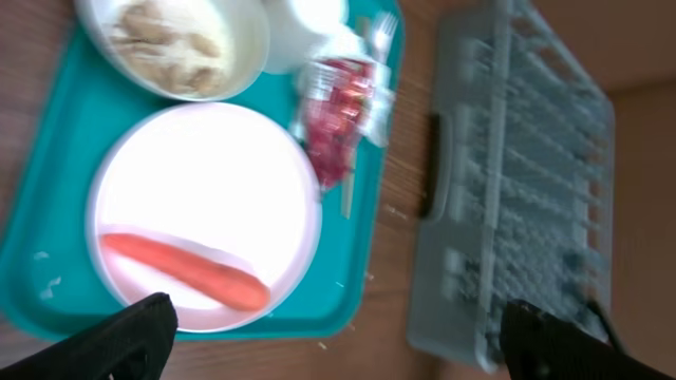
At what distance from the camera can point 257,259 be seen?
1.029 ft

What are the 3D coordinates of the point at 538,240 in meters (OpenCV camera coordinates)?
(0.336, 0.083, 0.577)

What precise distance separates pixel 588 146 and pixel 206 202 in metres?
0.765

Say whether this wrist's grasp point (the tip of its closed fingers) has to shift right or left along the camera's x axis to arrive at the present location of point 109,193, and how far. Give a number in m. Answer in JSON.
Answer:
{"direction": "left", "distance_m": 0.159}

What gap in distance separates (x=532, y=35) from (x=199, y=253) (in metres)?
0.556

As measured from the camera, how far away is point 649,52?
696 millimetres

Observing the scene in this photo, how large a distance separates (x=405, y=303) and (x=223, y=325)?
0.831ft

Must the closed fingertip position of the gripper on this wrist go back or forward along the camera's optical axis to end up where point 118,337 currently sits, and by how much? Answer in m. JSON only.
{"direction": "back", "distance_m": 0.024}

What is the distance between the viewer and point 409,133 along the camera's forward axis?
46.3 cm

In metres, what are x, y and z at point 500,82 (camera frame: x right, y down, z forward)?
(0.200, -0.135, 0.426)

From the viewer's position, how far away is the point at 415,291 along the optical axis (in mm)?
452

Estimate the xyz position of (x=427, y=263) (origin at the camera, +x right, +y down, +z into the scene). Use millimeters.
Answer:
(115, 95, 450)

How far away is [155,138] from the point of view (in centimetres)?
25.5

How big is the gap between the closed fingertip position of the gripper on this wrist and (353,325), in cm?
31.9

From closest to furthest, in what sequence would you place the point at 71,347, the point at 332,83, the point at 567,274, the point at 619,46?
the point at 71,347 → the point at 332,83 → the point at 567,274 → the point at 619,46

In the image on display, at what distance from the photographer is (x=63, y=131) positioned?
0.745ft

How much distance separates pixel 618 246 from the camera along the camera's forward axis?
75.8 centimetres

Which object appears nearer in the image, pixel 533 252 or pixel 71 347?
pixel 71 347

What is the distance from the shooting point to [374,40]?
1.360 ft

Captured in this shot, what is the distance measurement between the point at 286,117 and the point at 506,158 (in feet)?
1.189

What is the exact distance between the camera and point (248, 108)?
315mm

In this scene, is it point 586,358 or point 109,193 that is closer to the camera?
point 586,358

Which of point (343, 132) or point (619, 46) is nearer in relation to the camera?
point (343, 132)

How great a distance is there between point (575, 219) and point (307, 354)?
0.595 meters

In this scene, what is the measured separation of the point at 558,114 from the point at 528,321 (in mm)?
673

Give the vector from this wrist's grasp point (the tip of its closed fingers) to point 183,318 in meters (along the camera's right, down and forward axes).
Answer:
(-0.119, 0.064, 0.167)

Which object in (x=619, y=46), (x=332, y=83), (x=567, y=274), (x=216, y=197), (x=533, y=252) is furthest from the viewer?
(x=619, y=46)
